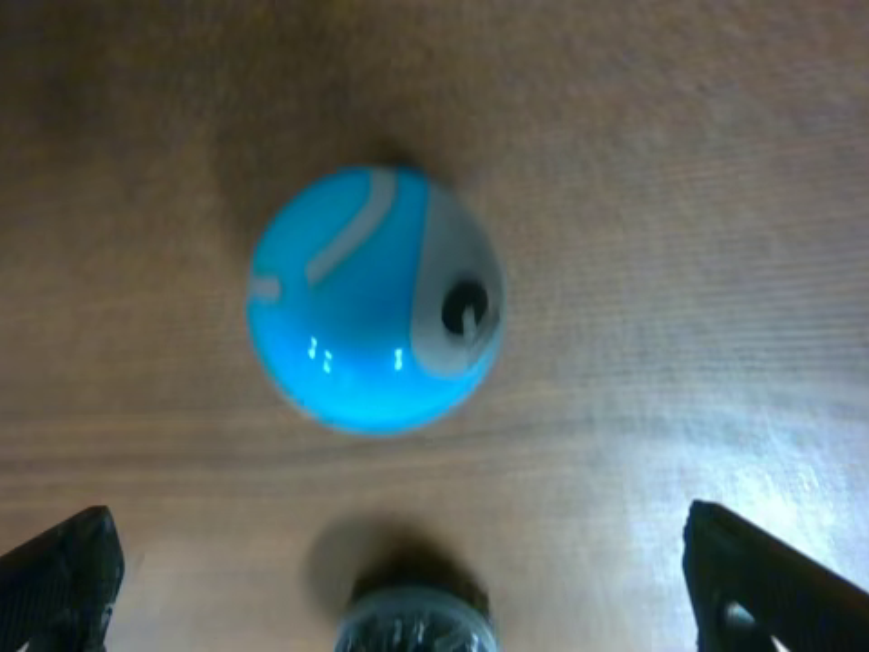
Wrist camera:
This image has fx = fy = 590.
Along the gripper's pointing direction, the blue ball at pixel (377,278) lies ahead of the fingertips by 3.6cm.
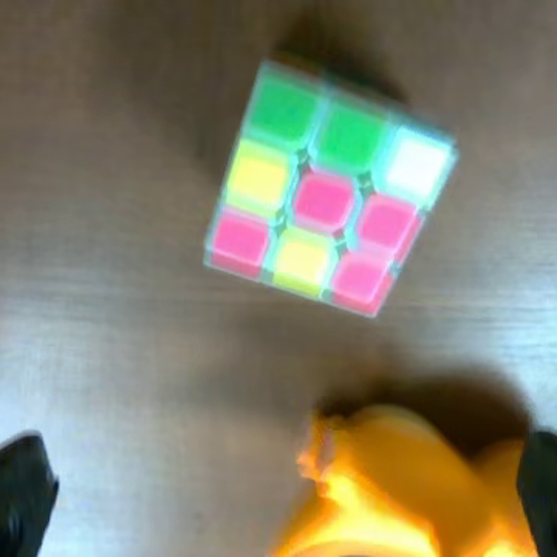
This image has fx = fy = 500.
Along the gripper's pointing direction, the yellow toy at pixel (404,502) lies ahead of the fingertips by 6.9cm.
